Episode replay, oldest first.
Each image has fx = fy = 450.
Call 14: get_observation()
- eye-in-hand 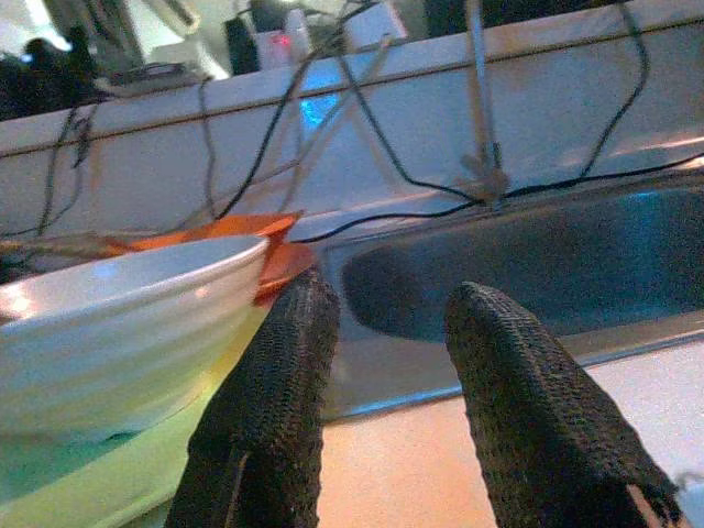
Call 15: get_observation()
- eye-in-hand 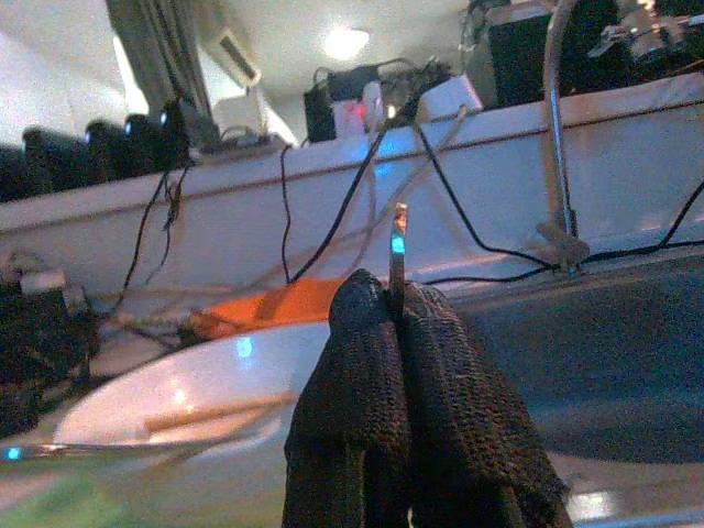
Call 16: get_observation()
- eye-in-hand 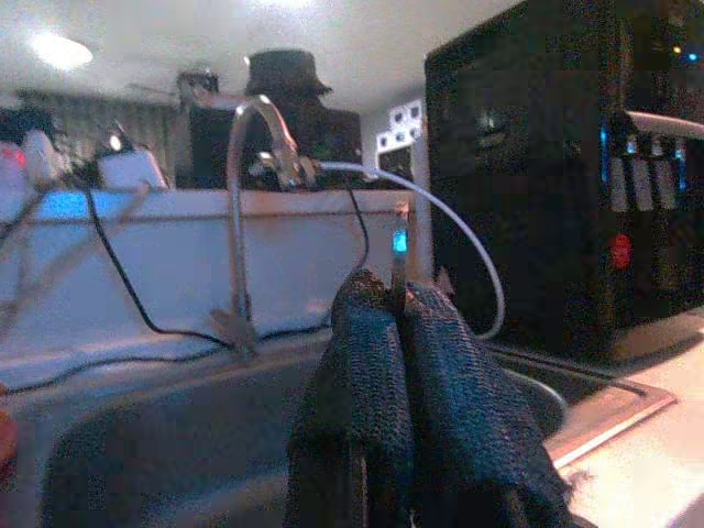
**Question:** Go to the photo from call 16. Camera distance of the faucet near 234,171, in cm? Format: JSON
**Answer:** {"estimate_cm": 58.1}

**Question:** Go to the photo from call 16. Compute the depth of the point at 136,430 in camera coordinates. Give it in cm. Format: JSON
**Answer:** {"estimate_cm": 49.6}

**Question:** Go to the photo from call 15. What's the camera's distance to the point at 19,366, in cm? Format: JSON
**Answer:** {"estimate_cm": 49.7}

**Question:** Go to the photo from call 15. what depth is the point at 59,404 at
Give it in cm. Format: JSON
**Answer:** {"estimate_cm": 44.1}

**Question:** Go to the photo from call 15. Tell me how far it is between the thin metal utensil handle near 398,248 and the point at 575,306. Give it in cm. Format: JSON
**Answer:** {"estimate_cm": 52.1}

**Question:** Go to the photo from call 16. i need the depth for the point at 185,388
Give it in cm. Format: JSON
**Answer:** {"estimate_cm": 53.6}

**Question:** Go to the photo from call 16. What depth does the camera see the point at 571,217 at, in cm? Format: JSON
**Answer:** {"estimate_cm": 53.8}

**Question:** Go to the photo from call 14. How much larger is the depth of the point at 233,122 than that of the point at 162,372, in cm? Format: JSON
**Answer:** {"estimate_cm": 39.8}

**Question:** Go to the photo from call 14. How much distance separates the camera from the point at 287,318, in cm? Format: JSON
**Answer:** {"estimate_cm": 8.1}

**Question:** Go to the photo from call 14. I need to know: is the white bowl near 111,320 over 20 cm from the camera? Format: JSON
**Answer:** {"estimate": false}

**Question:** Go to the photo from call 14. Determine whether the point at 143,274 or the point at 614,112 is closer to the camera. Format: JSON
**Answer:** {"estimate": "point at 143,274"}

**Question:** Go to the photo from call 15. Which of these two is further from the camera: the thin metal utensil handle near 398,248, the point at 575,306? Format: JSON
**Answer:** {"estimate": "point at 575,306"}

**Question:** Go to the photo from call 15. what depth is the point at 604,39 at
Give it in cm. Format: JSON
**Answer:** {"estimate_cm": 37.8}

